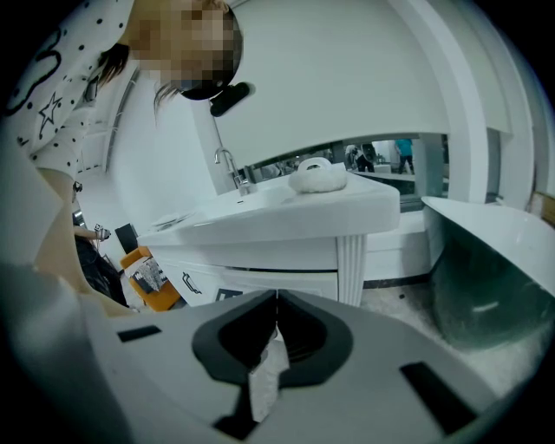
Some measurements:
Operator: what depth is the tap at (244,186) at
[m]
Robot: 0.648 m
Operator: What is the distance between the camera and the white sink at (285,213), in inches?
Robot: 6.5 in
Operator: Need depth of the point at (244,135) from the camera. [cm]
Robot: 75.2 cm
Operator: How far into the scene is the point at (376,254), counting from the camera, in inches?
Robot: 25.5 in
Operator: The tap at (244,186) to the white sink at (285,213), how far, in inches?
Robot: 21.6 in
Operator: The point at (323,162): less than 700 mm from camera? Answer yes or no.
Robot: Yes
